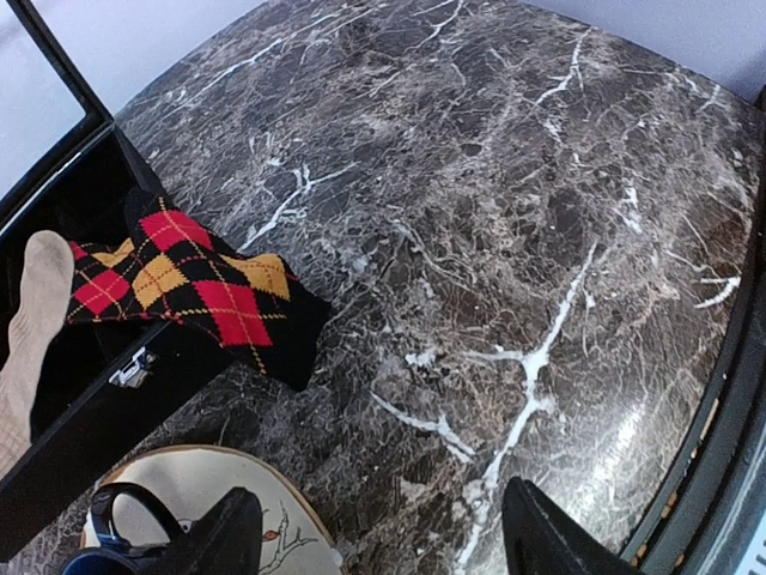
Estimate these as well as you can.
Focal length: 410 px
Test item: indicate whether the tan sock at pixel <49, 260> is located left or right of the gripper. Left.
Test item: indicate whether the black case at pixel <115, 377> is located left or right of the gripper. Left.
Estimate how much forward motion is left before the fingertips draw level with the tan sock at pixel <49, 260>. 173 mm.
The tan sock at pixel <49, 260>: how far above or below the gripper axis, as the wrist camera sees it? Up: 4 mm.
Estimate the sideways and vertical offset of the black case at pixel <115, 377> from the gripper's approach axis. Left: 143 mm, down: 38 mm.
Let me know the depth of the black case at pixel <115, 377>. 192 mm.
